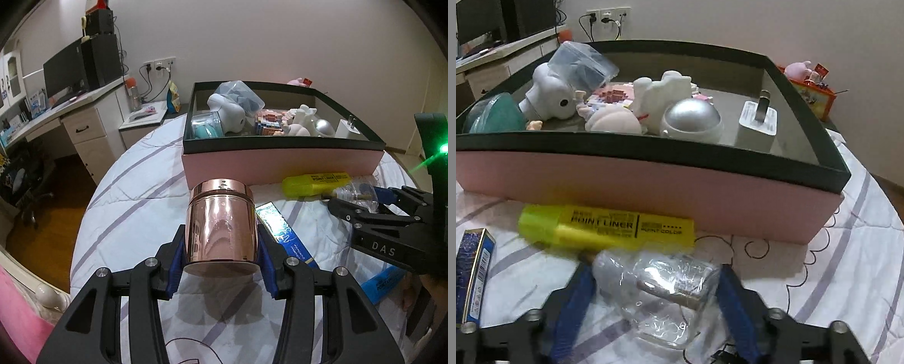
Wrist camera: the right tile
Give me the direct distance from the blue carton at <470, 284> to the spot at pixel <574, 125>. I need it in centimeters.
Roughly 16.3 cm in a straight line.
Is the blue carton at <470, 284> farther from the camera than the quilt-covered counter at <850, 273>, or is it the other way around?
Farther: the quilt-covered counter
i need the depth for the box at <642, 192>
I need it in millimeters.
The depth is 117 mm.
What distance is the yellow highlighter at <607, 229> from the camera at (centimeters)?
The depth is 11.7 cm.
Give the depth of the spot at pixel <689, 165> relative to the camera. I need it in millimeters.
Somewhere near 105 mm.
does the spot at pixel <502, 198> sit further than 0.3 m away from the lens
No.
